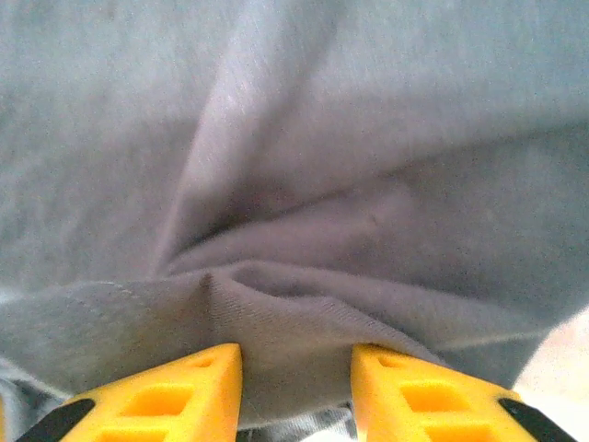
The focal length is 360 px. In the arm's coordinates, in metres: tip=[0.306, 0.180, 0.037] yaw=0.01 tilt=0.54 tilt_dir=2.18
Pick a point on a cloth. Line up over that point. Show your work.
Cloth: at (299, 180)
Spot straight below the gripper: (297, 361)
Error right in the picture ≈ -0.005 m
Error up in the picture ≈ 0.049 m
Picture right, in the arm's axes = (cos(yaw), sin(yaw)) = (cos(0.01), sin(0.01)) = (1.000, 0.010)
Picture up, in the arm's axes = (-sin(yaw), cos(yaw)) = (-0.010, 1.000)
Move = error right * picture right + error up * picture up = -0.005 * (1.000, 0.010) + 0.049 * (-0.010, 1.000) = (-0.005, 0.049) m
New position = tip + move = (0.306, 0.180) + (-0.005, 0.049) = (0.301, 0.229) m
Length of the move = sqrt((-0.005)^2 + 0.049^2) = 0.049 m
Lined up before the move (within 0.02 m)? 0.049 >= 0.02, so no
